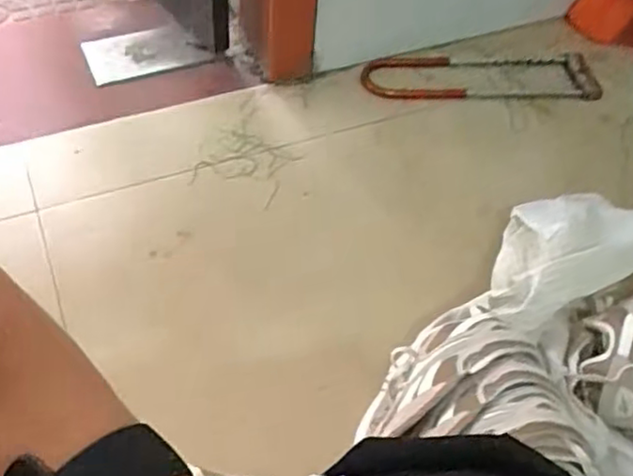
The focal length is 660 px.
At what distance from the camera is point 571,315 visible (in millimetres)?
756

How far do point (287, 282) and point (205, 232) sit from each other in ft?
0.45

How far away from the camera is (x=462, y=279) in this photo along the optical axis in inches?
33.82

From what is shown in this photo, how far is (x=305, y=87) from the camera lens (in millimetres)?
1090

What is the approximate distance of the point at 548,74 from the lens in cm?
111.4

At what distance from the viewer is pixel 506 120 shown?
1.06m

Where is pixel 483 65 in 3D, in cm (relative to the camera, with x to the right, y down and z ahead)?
(28.5, -29.5, 114.4)

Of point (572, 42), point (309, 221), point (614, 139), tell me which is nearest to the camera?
point (309, 221)

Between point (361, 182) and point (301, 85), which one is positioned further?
point (301, 85)

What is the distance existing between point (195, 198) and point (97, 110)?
26.5cm

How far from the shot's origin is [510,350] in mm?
642

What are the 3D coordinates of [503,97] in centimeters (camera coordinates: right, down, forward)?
(30.6, -23.0, 109.9)

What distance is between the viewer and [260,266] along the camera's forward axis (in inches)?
34.80

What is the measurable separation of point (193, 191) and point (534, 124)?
0.54 meters

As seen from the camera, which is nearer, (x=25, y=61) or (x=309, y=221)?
(x=309, y=221)

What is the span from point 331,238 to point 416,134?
0.26 metres

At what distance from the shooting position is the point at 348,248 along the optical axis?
890 millimetres

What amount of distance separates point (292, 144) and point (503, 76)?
0.39 meters

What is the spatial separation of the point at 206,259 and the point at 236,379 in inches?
6.65

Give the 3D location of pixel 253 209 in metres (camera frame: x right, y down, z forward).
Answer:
(-0.089, -0.040, 0.930)

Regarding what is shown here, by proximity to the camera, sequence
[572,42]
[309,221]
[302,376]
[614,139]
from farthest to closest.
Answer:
1. [572,42]
2. [614,139]
3. [309,221]
4. [302,376]

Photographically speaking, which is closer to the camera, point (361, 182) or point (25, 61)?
point (361, 182)

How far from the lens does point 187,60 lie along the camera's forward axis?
111.6cm
